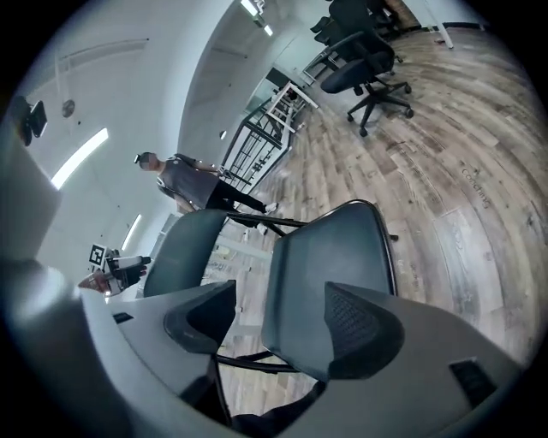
1. how far is the point at (378, 269) from the point at (287, 275) in real life
About 240mm.
2. What depth does the camera see the point at (336, 169) at?
About 979mm.
3. From where the camera stands, is the point at (378, 269) or the point at (254, 245) closer?
The point at (378, 269).
